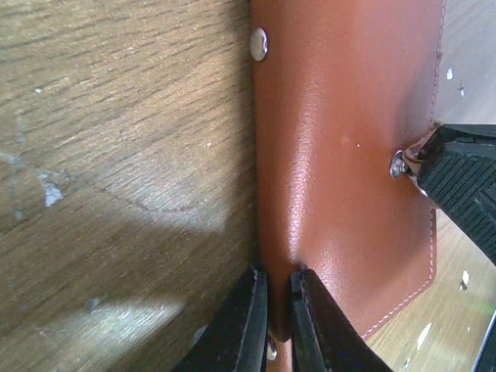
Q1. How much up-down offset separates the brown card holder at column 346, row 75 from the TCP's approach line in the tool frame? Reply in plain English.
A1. Estimate: 5.1 cm up.

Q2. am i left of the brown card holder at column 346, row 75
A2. yes

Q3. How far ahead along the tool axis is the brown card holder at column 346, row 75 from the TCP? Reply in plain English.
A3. About 1.3 cm, forward only.

